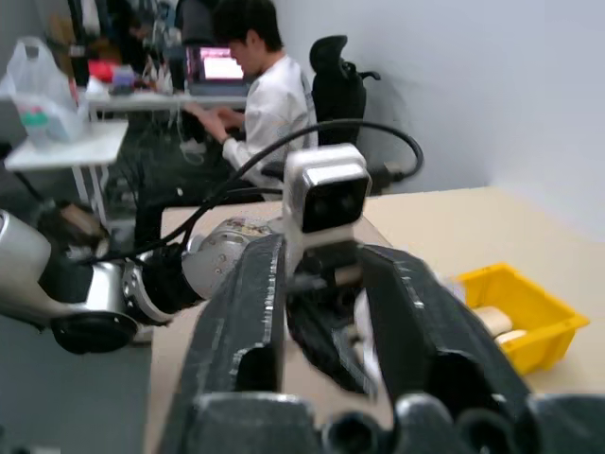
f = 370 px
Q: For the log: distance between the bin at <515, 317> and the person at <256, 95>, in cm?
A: 86.1
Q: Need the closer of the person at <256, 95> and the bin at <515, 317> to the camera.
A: bin
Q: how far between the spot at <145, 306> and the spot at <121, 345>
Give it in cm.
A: 4.4
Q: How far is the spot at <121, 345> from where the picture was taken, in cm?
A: 33.5
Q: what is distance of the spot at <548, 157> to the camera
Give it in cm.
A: 75.3
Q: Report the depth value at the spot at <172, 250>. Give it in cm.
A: 33.6
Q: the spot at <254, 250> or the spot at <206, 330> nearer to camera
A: spot at <206, 330>
